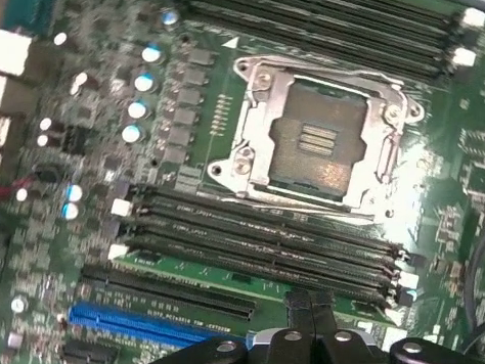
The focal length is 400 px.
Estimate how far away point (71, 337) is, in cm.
21.0
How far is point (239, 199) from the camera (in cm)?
21.0
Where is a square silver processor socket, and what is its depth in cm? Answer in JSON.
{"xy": [314, 141], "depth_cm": 21.1}
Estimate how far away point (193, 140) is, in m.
0.210
